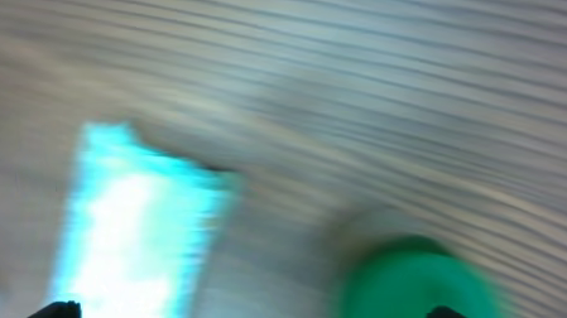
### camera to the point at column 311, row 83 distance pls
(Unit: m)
0.231

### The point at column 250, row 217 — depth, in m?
0.240

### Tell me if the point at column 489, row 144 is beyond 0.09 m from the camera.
yes

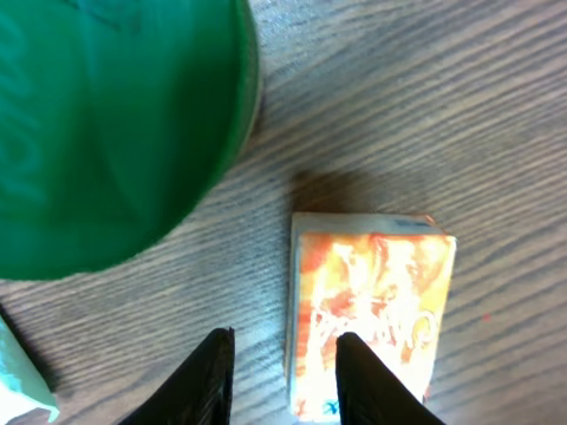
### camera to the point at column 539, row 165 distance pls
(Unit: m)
0.142

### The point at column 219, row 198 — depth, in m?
0.142

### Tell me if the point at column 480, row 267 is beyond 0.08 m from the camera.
yes

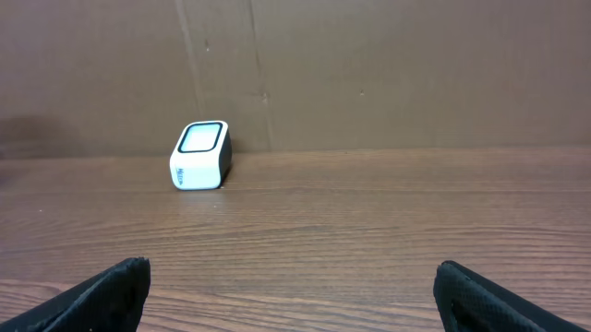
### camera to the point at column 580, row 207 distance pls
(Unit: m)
0.388

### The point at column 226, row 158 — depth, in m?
0.567

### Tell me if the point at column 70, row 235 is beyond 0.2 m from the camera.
yes

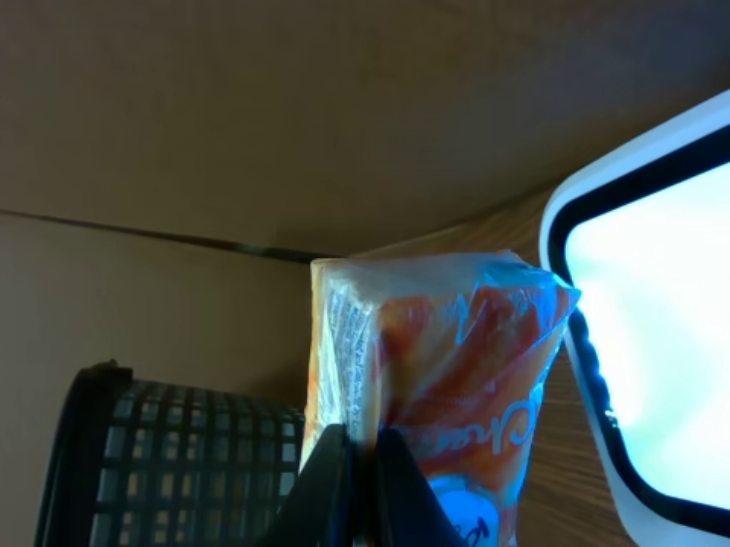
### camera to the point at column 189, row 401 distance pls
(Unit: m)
0.531

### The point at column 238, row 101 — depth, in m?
0.242

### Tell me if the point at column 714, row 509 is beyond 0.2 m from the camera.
no

